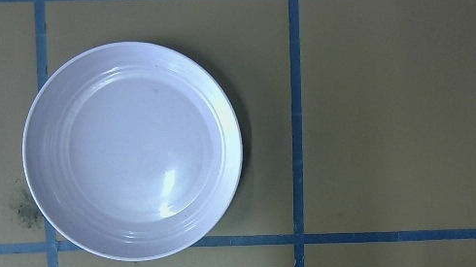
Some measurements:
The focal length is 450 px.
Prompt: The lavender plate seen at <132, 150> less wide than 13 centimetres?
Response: nope

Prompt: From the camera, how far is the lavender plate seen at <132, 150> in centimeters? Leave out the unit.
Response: 43.1

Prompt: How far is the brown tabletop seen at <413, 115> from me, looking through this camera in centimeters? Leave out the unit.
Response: 43.5

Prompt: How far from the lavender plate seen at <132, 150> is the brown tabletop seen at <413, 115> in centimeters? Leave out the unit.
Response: 27.3

